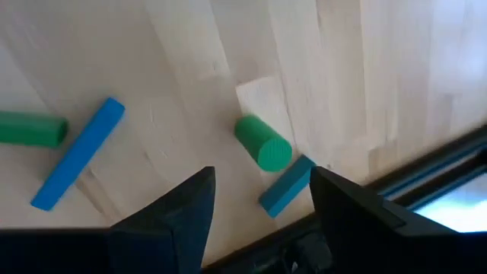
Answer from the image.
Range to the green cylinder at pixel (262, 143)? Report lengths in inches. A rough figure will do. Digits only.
7
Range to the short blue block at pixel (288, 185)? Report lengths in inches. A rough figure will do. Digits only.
10
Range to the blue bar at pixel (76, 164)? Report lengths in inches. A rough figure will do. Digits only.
7
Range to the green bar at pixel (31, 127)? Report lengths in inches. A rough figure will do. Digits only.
6
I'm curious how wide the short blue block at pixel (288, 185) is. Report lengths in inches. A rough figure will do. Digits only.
1
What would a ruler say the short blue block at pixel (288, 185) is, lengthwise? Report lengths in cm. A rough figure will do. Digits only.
7
